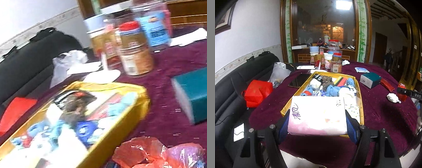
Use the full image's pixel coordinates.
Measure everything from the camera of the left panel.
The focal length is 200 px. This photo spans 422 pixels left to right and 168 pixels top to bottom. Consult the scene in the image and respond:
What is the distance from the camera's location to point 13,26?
151.0 centimetres

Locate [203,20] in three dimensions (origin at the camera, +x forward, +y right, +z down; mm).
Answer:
(1100, 613, -437)

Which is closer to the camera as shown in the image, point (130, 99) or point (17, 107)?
point (130, 99)

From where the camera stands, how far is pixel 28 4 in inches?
61.85

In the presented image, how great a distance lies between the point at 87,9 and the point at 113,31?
1.360m

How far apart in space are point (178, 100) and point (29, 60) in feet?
4.329

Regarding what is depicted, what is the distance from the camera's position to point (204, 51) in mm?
498

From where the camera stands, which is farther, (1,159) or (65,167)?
(1,159)

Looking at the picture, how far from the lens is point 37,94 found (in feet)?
4.307

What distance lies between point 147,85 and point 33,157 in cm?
28.9

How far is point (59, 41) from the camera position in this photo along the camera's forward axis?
1.612 meters

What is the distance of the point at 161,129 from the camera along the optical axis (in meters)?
0.297

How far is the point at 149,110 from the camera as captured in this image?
0.353 meters

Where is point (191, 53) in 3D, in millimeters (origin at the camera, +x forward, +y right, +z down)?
(515, 246, -95)

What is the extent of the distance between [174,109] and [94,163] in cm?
17.0

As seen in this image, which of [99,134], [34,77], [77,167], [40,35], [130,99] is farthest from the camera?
[40,35]

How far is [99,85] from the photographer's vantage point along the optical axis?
44.6 centimetres

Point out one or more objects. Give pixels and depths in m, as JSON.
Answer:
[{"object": "yellow box", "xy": [122, 124], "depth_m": 0.298}]
